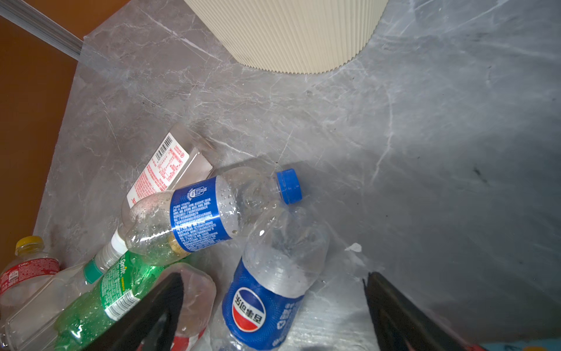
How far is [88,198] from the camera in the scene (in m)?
0.36

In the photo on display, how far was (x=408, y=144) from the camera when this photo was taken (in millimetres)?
170

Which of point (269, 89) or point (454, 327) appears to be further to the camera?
point (269, 89)

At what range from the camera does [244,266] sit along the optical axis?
0.474ft

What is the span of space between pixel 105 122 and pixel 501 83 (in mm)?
576

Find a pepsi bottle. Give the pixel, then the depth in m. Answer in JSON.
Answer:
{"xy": [266, 292], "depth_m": 0.132}

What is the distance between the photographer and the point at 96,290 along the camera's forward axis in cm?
20.2

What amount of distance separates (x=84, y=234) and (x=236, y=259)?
1.033 feet

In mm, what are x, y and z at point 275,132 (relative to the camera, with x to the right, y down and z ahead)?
(1, -41, 228)

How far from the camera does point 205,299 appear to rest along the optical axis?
0.600 ft

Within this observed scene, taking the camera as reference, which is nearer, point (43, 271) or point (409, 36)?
point (409, 36)

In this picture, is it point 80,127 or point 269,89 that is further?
point 80,127

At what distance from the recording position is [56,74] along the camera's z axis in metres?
0.56

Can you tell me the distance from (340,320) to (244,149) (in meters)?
0.18

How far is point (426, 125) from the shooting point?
16.8 centimetres

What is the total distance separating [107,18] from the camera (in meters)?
0.54

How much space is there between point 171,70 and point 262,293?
1.207ft

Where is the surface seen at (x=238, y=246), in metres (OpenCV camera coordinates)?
(-0.038, 0.077, 0.214)
